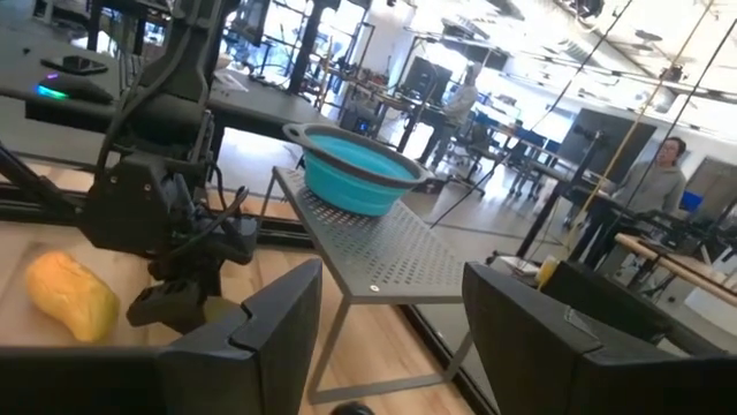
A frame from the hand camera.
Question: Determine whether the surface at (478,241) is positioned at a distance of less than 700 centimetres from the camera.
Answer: Yes.

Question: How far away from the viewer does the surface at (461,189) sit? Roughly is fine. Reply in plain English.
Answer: From where the picture was taken, the surface at (461,189) is about 531 centimetres away.

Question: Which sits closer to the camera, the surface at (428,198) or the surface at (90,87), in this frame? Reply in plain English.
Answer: Of the surface at (90,87) and the surface at (428,198), the one nearer the lens is the surface at (90,87).

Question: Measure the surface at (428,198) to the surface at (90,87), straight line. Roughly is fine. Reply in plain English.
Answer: The distance from the surface at (428,198) to the surface at (90,87) is 409 centimetres.

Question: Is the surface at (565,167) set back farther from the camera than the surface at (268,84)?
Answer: Yes.

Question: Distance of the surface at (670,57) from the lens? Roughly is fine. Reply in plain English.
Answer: The surface at (670,57) is at a depth of 400 centimetres.

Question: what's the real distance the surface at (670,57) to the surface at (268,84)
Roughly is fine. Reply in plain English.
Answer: Between the surface at (670,57) and the surface at (268,84), the distance is 467 centimetres.

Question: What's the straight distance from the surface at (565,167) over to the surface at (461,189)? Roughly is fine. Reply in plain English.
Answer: The surface at (565,167) and the surface at (461,189) sit about 237 centimetres from each other.

